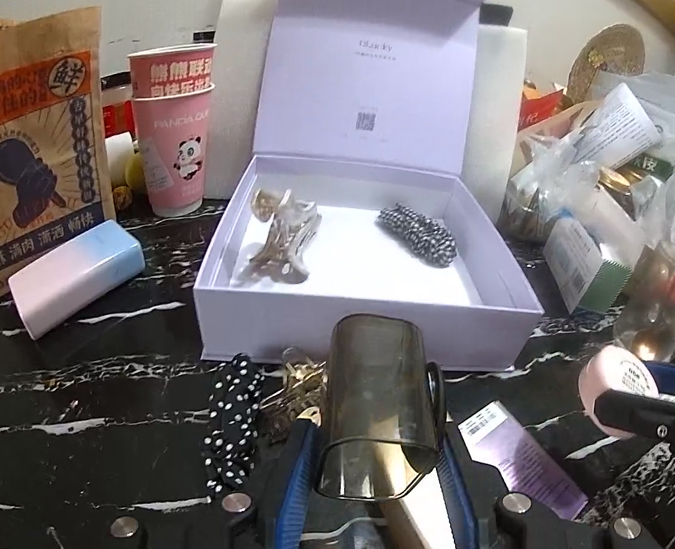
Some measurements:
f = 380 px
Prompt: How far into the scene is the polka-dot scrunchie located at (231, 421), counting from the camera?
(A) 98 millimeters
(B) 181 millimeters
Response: B

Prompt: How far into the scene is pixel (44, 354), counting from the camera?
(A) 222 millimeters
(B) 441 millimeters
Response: A

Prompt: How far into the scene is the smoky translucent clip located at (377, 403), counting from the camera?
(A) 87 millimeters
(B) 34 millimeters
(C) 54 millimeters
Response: A

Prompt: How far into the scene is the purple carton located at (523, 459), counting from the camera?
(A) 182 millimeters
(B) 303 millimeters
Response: A

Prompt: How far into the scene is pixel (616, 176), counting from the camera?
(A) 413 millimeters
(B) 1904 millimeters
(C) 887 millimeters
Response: A

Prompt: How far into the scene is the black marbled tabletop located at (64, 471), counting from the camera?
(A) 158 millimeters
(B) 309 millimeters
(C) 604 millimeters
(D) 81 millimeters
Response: A

